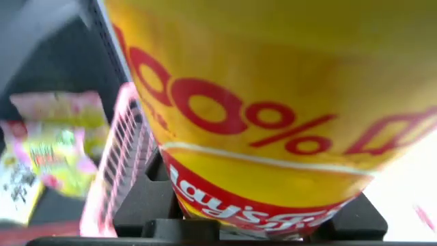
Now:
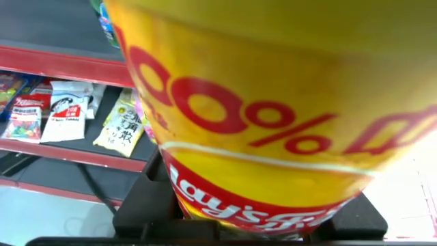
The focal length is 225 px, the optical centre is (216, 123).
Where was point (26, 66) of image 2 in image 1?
out of view
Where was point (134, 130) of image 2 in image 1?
[30, 185]
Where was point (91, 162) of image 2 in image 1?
out of view
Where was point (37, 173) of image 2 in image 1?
out of view
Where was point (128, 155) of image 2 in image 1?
[23, 222]
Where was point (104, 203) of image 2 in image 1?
out of view
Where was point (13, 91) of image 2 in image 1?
out of view
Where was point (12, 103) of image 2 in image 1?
out of view
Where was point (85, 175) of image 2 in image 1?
out of view
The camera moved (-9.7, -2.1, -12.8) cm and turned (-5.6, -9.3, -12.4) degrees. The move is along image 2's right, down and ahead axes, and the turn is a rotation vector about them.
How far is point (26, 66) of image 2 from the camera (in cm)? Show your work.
Same point in image 1: out of view, so can't triangulate
Depth by eye: about 37.0 cm
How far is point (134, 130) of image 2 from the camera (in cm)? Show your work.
Same point in image 1: (30, 185)
Lens distortion: small
With the camera's turn undone = (30, 185) rotated by (5.6, 9.3, 12.4) degrees = (81, 124)
Disparity in x = 81 - 134 = -53 px
Pixels from centre = 81 - 216 = -135 px
Depth = (focal length * move right - pixels from centre * move ahead) / disparity = (225 * (-9.7) - (-135) * (-12.8)) / (-53) = (-2182.5 - 1728) / (-53) = -3910.5 / (-53) = 73.8 cm
